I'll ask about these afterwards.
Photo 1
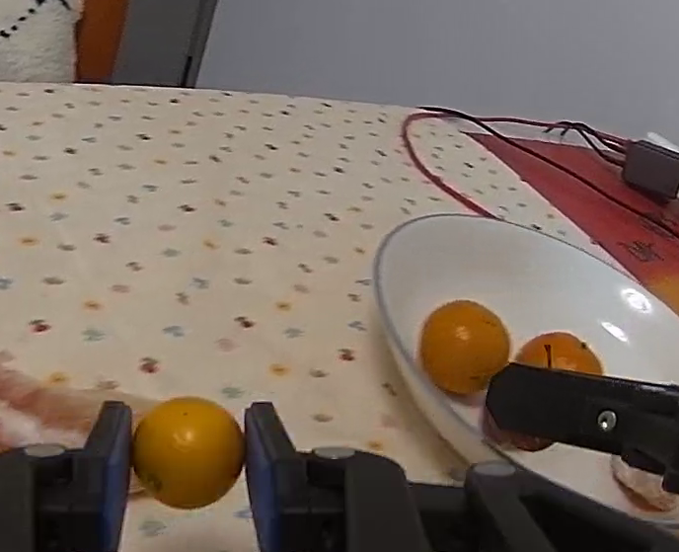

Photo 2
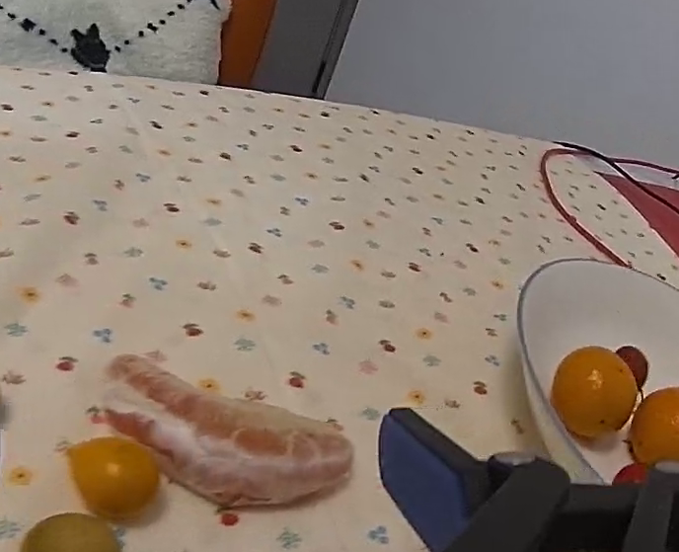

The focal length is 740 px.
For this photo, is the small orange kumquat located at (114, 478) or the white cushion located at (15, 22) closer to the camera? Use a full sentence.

Between the white cushion located at (15, 22) and the small orange kumquat located at (114, 478), the nearer to the camera turns out to be the small orange kumquat.

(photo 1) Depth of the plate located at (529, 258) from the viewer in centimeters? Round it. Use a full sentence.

The plate located at (529, 258) lies at roughly 40 centimeters from the camera.

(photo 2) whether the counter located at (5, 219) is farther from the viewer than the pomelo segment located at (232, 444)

Yes.

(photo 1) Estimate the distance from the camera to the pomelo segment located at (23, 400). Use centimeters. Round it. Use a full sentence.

The picture puts the pomelo segment located at (23, 400) at a depth of 21 centimeters.

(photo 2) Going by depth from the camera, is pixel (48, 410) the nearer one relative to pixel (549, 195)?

Yes.

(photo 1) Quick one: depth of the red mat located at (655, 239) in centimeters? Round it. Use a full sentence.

The depth of the red mat located at (655, 239) is 61 centimeters.

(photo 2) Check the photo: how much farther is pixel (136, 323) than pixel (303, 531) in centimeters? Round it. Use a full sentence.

The distance from the camera to pixel (136, 323) minus the distance to pixel (303, 531) comes out to 5 centimeters.

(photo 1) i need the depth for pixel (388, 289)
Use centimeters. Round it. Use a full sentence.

By my estimate, pixel (388, 289) is 31 centimeters from the camera.

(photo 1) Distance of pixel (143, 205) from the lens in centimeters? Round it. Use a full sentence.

The z-distance from the camera to pixel (143, 205) is 37 centimeters.

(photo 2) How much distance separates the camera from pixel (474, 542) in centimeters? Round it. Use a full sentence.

The range from the camera to pixel (474, 542) is 8 centimeters.

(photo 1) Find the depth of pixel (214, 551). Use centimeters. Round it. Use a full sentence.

The camera sees pixel (214, 551) at a depth of 21 centimeters.

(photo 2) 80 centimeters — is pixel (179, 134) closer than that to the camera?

Yes.

